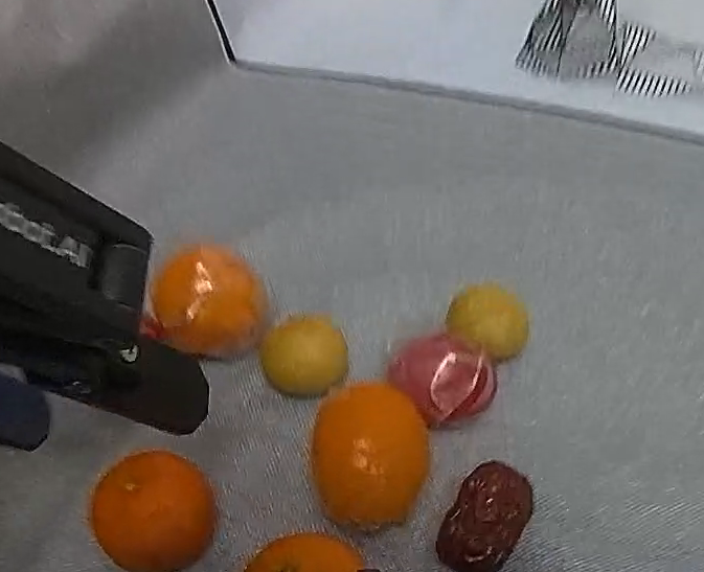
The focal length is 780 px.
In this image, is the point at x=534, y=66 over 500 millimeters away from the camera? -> nope
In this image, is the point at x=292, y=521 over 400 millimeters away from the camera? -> nope
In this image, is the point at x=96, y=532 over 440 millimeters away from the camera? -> nope
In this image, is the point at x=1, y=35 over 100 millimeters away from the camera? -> yep
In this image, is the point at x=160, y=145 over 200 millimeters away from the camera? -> yep
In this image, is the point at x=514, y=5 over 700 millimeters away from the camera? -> nope
